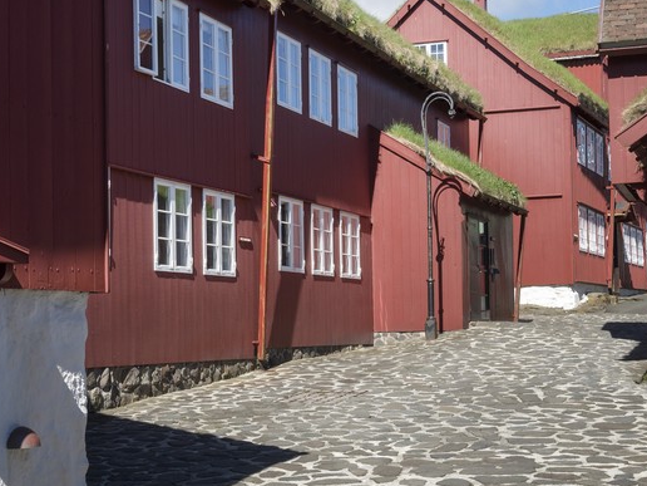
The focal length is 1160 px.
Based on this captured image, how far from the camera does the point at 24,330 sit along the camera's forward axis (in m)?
7.41

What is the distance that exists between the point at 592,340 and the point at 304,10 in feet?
25.0

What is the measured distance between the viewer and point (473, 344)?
2050cm

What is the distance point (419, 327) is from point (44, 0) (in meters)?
15.4

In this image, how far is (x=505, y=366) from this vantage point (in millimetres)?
17722

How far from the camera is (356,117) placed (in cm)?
2237

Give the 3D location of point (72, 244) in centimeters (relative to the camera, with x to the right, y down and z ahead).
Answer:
(-171, 1, 786)

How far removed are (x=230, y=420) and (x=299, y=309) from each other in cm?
590

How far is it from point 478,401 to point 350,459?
387 centimetres

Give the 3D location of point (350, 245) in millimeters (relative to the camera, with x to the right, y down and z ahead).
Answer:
(504, 47, 21744)

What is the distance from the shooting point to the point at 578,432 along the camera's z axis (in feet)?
40.9

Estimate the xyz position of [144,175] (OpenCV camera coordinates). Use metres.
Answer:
(-2.29, -0.87, 14.87)

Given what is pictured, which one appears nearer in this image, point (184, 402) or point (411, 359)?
point (184, 402)

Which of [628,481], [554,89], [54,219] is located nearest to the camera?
[54,219]

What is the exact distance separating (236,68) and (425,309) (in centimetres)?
711

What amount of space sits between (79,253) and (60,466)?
144 centimetres

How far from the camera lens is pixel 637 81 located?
21156 millimetres

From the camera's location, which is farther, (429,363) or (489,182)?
(489,182)

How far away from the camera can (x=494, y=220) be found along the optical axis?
26.5 m

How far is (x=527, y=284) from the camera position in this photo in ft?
102

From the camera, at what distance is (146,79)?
1492 cm

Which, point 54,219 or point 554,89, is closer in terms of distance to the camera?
point 54,219

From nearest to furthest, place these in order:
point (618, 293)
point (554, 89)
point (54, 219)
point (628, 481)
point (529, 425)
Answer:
point (54, 219) → point (628, 481) → point (529, 425) → point (554, 89) → point (618, 293)
